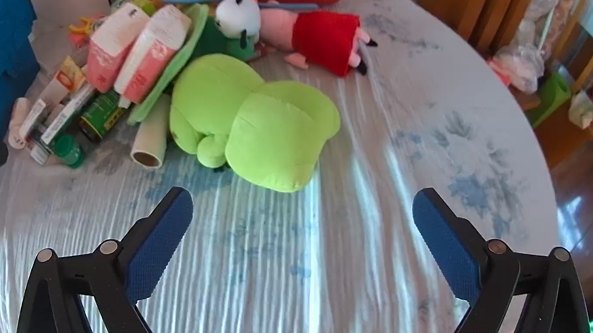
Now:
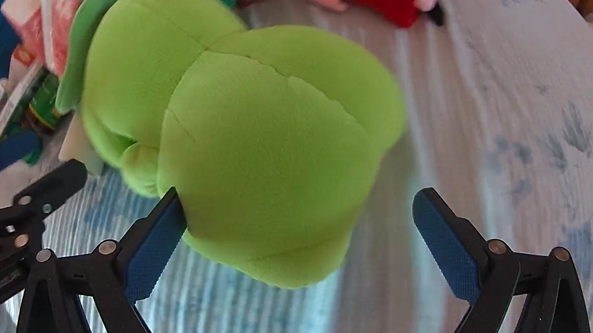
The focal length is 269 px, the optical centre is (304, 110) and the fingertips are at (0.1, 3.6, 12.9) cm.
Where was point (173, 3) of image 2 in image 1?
[232, 68]
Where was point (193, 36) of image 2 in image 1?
[245, 85]
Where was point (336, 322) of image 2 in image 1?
[323, 223]
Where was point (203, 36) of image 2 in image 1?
[249, 85]
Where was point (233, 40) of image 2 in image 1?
[263, 87]
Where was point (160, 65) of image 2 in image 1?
[230, 99]
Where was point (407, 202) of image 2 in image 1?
[350, 163]
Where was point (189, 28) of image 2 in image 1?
[243, 82]
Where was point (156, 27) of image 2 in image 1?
[227, 81]
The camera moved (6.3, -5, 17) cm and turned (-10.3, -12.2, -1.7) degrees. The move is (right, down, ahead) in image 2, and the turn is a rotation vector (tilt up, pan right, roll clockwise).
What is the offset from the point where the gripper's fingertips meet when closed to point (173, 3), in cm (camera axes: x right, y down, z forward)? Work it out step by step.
Same point in image 1: (232, 68)
Lens distortion: too large to triangulate
Depth by eye ≈ 11.8 cm
Right of the camera ≈ -6.7 cm
Down from the camera ≈ -5.5 cm
From the fingertips = (right, down, depth) - fingertips = (-6.7, -5.5, 11.8) - (0.1, 3.6, 12.9) = (-6.8, -9.1, -1.1) cm
Between the fingers? no
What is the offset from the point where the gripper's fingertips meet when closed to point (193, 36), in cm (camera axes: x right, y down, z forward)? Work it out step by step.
Same point in image 1: (245, 85)
Lens distortion: too large to triangulate
Depth by eye ≈ 11.3 cm
Right of the camera ≈ -5.1 cm
Down from the camera ≈ -3.4 cm
From the fingertips = (right, down, depth) - fingertips = (-5.1, -3.4, 11.3) - (0.1, 3.6, 12.9) = (-5.2, -7.0, -1.6) cm
Between the fingers? no
